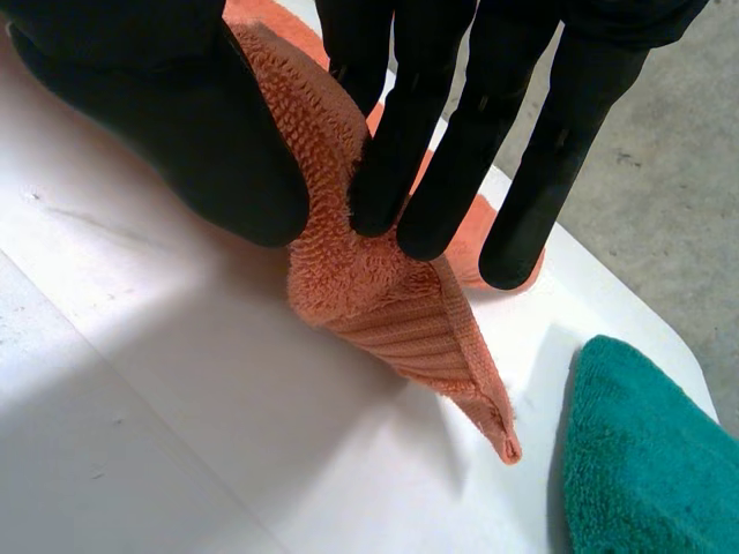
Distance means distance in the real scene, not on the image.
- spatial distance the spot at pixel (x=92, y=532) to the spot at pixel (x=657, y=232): 61.2 cm
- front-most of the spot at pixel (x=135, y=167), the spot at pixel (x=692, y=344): The spot at pixel (x=135, y=167)
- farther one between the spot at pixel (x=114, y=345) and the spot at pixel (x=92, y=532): The spot at pixel (x=114, y=345)
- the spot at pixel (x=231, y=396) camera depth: 16.2 cm
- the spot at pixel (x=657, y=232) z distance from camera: 54.4 cm
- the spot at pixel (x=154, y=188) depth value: 20.3 cm
